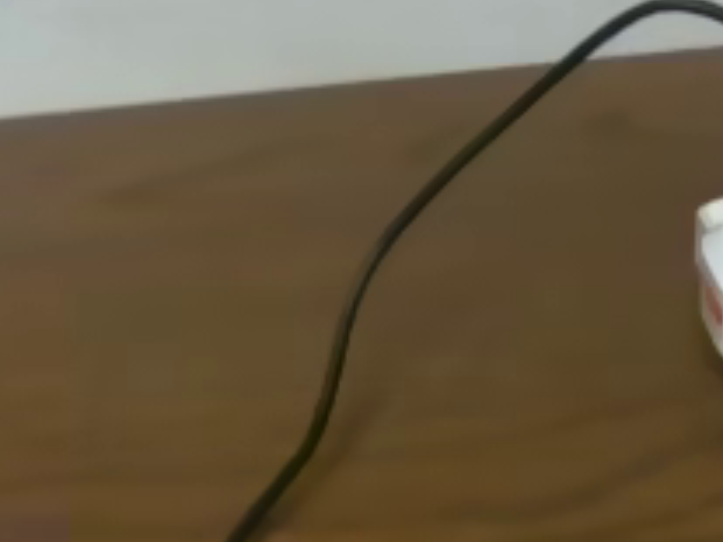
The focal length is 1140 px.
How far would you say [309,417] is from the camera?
389 mm

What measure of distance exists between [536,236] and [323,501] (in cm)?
16.0

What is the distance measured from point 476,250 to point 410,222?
32 millimetres

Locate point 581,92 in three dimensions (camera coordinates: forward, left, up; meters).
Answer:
(0.568, -0.113, 0.091)

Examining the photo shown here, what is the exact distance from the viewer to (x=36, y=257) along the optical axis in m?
0.51

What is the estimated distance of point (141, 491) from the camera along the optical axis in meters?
0.37

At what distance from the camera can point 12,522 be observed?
367 millimetres

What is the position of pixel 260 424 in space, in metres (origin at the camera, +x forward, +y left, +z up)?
(0.388, 0.032, -0.051)

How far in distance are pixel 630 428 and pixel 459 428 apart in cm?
5.5

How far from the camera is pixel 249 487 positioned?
1.189ft

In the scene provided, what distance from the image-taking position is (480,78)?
1.974 feet

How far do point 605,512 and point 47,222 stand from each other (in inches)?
12.11

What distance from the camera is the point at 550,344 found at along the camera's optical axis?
401 millimetres

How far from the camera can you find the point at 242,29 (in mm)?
610

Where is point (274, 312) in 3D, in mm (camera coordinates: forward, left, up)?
(442, 32, -16)

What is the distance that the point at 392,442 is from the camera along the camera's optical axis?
37.1 cm

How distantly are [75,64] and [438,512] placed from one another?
37.6 cm
